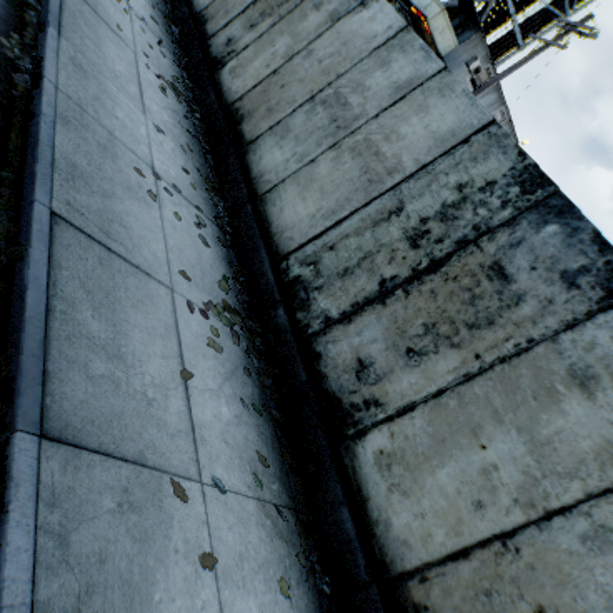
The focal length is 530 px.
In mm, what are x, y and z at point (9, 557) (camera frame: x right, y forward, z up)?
(-1313, 2327, -1102)

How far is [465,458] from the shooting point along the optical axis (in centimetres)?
448

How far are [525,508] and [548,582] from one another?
0.49 meters

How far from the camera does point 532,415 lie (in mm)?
4365

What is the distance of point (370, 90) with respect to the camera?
707 centimetres

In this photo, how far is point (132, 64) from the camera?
7419 millimetres

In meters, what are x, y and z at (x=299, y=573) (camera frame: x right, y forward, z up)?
(-0.07, 4.31, -2.12)

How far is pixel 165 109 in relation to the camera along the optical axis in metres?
7.66

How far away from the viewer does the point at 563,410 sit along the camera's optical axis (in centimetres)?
427

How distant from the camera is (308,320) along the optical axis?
5.92 metres

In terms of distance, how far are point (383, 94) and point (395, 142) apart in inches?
36.3

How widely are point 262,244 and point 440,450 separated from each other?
343 cm

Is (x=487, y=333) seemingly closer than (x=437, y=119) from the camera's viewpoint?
Yes

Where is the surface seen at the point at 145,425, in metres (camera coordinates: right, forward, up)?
(-1.09, 3.59, -0.80)

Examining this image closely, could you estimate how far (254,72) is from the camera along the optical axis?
878 cm

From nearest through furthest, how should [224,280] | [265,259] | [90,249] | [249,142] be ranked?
[90,249], [224,280], [265,259], [249,142]

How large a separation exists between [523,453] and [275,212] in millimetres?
4184

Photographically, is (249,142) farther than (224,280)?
Yes

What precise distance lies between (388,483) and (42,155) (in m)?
3.99

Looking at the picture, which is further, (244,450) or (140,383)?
(244,450)

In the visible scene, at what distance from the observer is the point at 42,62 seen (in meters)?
5.16

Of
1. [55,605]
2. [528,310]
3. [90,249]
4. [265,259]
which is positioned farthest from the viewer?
[265,259]

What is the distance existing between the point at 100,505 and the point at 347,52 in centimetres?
700
